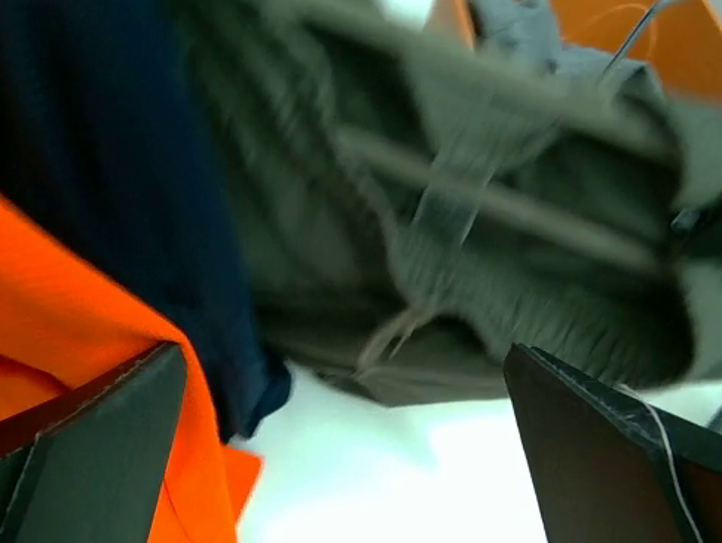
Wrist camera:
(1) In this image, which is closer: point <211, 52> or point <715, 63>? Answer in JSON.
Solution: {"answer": "point <211, 52>"}
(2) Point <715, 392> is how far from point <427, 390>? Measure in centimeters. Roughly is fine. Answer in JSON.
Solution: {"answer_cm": 35}
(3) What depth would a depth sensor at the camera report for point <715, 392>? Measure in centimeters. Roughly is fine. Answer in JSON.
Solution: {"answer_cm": 54}
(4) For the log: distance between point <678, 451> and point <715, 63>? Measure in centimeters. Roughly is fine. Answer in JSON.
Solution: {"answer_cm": 58}
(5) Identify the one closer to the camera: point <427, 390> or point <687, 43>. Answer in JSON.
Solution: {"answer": "point <427, 390>"}
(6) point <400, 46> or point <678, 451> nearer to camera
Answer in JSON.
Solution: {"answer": "point <678, 451>"}
